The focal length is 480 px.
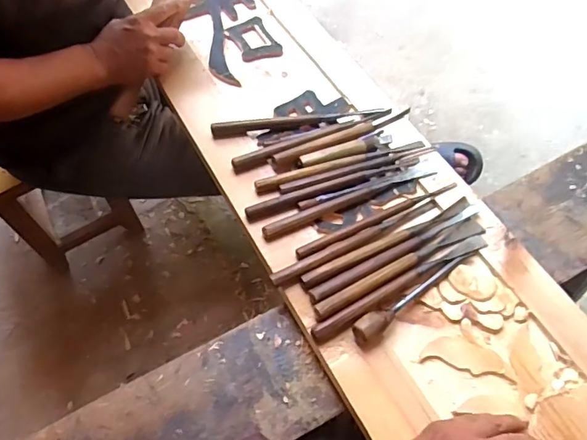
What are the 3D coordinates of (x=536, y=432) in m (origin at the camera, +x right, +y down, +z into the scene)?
(0.256, 0.225, 0.528)

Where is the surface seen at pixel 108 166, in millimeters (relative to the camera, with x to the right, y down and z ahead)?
(-315, -91, 795)

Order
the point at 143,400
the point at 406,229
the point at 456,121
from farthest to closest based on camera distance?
the point at 456,121 > the point at 406,229 > the point at 143,400

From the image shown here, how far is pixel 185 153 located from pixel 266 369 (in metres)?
0.435

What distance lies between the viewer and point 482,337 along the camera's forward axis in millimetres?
579

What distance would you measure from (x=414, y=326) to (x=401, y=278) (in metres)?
0.058

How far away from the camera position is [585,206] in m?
0.713

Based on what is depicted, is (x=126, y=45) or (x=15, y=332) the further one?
(x=15, y=332)

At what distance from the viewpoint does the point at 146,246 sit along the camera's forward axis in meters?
1.258

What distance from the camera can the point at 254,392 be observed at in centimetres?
57.5

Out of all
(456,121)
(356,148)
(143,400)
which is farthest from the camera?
(456,121)

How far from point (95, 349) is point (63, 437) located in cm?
62.9

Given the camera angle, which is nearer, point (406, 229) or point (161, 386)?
point (161, 386)

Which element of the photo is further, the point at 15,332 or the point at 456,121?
the point at 456,121

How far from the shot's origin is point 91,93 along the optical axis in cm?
71.8

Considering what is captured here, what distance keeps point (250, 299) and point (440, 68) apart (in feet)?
3.161

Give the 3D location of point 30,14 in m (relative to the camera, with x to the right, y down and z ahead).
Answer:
(-0.346, -0.271, 0.606)

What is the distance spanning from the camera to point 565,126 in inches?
62.35

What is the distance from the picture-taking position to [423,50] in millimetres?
1610

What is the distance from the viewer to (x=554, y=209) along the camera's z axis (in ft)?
2.327

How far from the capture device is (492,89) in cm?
168.5

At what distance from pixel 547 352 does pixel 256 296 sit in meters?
0.733

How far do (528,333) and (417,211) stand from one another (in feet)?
0.644
